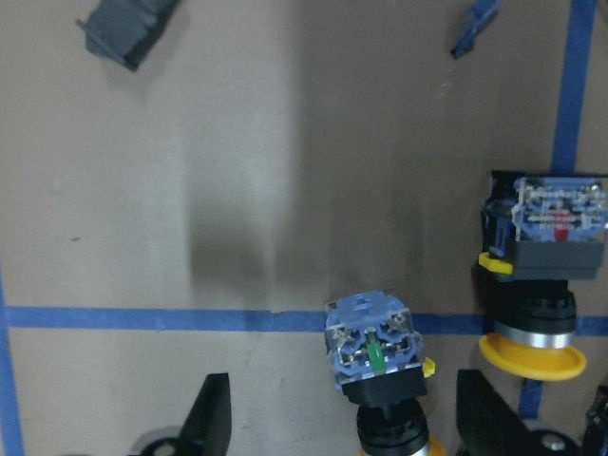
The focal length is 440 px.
Operator: Work out how far the spot at pixel 117,40 is from the camera's viewpoint. In metres, please. No need to be exact. Just the number.
Robot: 0.16
Operator: Need depth of the spot at pixel 309,398 from the camera. In metres, please. No need to be exact. Just the number.
Robot: 0.20
Operator: How far from the camera would you say the spot at pixel 366,116 is? In metres, please. No need to be exact. Just the number.
Robot: 0.18
Operator: How far does the camera sit from the spot at pixel 167,57? In metres, please. No need to be exact. Just the number.
Robot: 0.17
Operator: Check whether the distance from the camera to the spot at pixel 460,92 is below 0.08 m.
Robot: No.
Operator: How far does the camera sit from the spot at pixel 332,431? In metres, please. No need to be exact. Just the number.
Robot: 0.21
